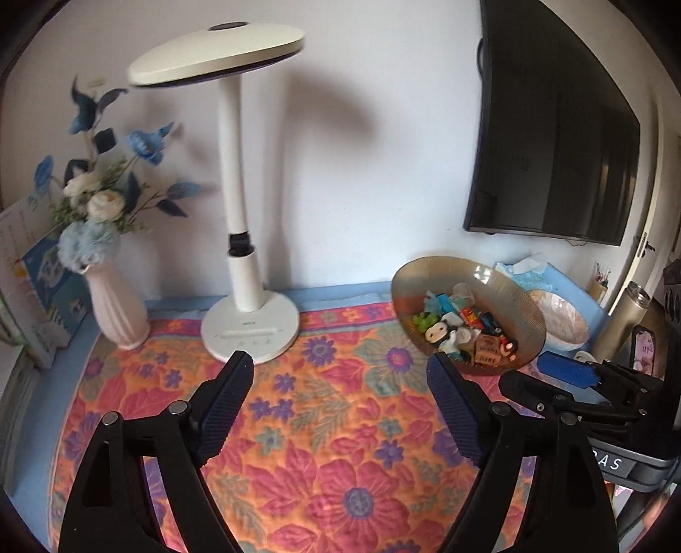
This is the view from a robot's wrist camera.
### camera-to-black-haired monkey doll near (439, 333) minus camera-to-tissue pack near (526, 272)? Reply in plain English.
Roughly -11.3 centimeters.

